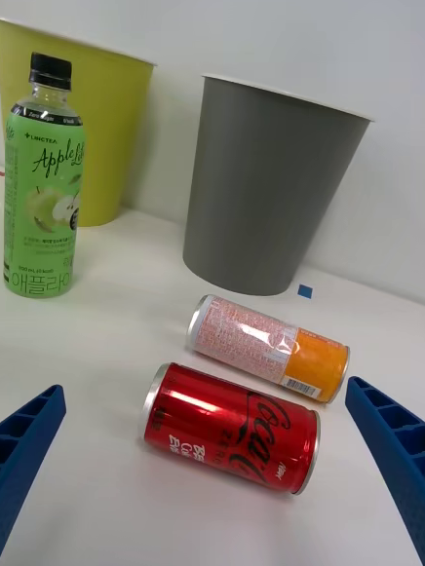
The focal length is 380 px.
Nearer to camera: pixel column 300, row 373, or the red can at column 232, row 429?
the red can at column 232, row 429
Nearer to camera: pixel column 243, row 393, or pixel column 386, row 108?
pixel column 243, row 393
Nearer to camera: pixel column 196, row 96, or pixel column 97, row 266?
pixel column 97, row 266
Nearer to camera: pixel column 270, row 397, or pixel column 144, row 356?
pixel column 270, row 397
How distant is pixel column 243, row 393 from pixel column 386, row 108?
46 cm
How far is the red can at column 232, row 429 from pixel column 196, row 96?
50 cm
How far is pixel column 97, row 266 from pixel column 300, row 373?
27 cm
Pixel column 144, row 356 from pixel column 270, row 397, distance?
13 cm
